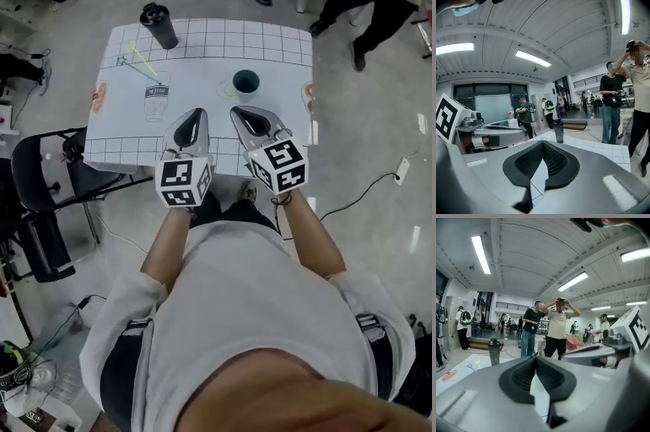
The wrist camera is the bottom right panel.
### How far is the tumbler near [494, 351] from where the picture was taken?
0.32m.

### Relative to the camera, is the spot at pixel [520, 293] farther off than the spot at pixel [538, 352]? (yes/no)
Yes.

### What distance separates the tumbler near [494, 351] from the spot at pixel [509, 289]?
3.19m.

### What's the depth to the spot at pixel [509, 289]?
2.54m.

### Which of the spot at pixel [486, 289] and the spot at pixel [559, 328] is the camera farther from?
The spot at pixel [486, 289].

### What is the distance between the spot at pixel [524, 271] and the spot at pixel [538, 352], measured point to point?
2.49m.

